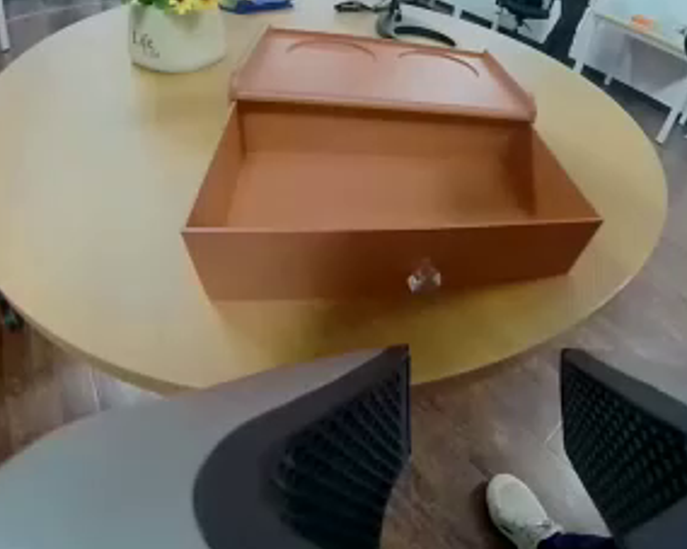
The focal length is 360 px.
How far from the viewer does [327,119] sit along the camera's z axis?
0.257m

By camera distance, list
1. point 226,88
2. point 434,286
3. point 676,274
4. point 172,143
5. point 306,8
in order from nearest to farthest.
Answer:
point 434,286 → point 172,143 → point 226,88 → point 306,8 → point 676,274

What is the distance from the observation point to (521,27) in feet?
9.459

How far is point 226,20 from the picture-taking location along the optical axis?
55.0cm

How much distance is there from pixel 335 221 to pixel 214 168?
3.39 inches

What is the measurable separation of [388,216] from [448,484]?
0.772 meters

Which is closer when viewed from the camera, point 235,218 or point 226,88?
point 235,218

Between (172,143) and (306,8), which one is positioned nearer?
(172,143)

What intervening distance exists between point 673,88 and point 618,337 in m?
2.840

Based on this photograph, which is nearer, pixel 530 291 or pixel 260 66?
pixel 530 291

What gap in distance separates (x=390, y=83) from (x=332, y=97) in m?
0.056

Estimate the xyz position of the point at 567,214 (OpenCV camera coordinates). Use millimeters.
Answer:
(151, -36, 217)

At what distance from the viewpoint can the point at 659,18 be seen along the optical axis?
179.1cm

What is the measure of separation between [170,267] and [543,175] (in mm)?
262

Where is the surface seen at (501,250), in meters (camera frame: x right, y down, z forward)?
(0.089, -0.011, 0.198)

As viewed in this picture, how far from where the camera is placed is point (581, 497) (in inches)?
29.23

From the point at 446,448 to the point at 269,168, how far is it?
0.802 meters

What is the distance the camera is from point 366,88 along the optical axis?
25.2cm

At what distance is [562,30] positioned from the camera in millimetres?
2128

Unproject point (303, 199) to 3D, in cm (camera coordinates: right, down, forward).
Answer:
(-3.0, -5.3, 27.5)

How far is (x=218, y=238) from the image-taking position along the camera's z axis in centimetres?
17.9

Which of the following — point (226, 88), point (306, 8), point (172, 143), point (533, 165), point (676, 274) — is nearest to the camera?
point (533, 165)

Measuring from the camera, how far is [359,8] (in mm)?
654
